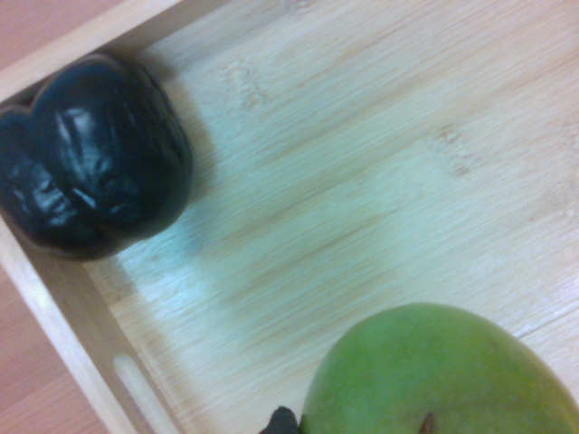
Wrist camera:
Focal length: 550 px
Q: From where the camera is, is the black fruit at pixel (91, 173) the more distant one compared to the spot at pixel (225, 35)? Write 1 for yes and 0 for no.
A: 0
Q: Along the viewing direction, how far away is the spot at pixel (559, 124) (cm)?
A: 20.8 cm.
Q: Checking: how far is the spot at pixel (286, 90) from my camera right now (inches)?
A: 8.0 in.
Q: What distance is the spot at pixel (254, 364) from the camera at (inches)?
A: 8.5 in.
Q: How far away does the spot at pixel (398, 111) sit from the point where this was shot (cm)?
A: 20.6 cm.
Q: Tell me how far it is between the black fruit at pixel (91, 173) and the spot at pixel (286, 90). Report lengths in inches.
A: 3.1 in.
